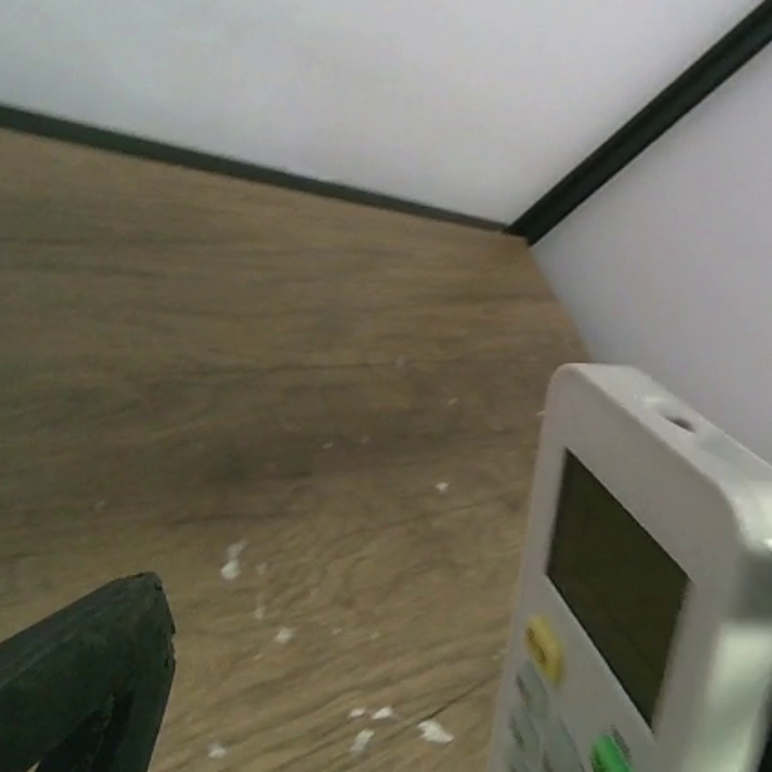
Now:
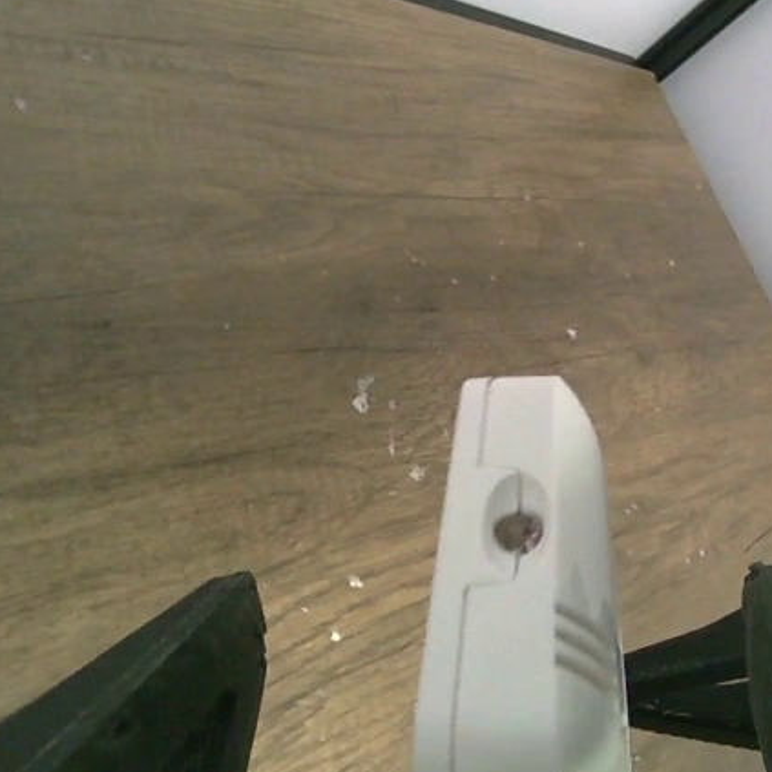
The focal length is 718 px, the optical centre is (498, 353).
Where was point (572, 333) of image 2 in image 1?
[442, 486]
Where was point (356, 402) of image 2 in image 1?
[226, 569]
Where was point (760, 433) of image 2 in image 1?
hidden
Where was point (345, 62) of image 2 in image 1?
[229, 249]
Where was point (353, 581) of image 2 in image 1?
[215, 749]
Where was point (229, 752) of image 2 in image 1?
on the gripper
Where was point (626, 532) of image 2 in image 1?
[495, 677]
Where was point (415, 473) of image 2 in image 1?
[282, 635]
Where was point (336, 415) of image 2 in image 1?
[205, 583]
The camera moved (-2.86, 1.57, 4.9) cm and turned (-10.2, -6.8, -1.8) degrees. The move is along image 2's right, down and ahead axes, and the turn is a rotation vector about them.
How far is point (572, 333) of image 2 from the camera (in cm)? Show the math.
Same point in image 1: (442, 486)
Lens distortion: small
Corrected for the turn = (442, 486) rotated by (10.2, 6.8, 1.8) degrees = (526, 356)
Disparity in x = 526 - 572 = -46 px
Pixels from centre = 526 - 498 = 28 px
Depth = (focal length * move right - pixels from centre * move ahead) / disparity = (718 * (-2.86) - 28 * 4.9) / (-46) = (-2053.48 - 137.2) / (-46) = -2190.68 / (-46) = 47.6 cm
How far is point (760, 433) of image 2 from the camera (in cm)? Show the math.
Same point in image 1: hidden, so can't triangulate
Depth by eye ~ 58.4 cm
